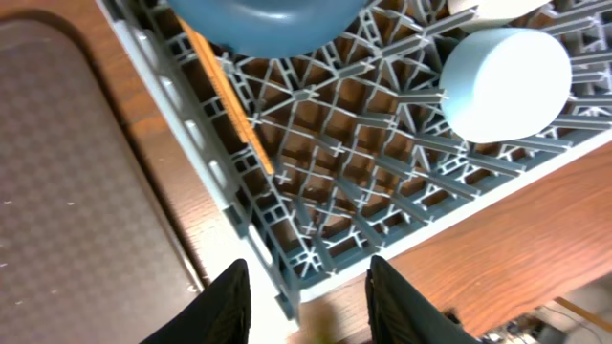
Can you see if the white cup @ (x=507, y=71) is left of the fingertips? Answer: No
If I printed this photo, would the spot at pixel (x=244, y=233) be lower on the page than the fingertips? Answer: No
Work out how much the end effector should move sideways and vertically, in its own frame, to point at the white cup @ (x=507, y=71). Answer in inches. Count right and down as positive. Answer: 7.2, -1.5
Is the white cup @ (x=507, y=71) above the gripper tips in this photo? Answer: Yes
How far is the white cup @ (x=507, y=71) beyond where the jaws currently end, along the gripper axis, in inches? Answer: 8.6
